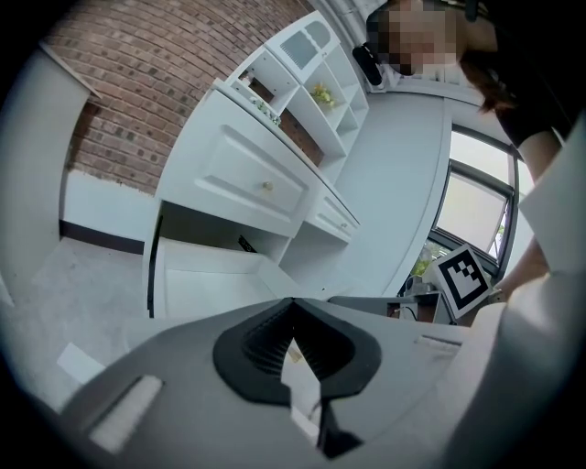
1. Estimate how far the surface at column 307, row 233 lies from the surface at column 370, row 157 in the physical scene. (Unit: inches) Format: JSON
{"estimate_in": 40}
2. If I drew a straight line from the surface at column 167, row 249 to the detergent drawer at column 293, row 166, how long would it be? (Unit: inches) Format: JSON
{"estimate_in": null}
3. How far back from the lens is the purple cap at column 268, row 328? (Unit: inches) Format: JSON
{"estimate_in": null}
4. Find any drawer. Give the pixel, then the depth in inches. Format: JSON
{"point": [211, 284], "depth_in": 13}
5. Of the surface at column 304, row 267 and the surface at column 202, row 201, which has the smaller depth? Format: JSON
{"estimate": "surface at column 202, row 201"}
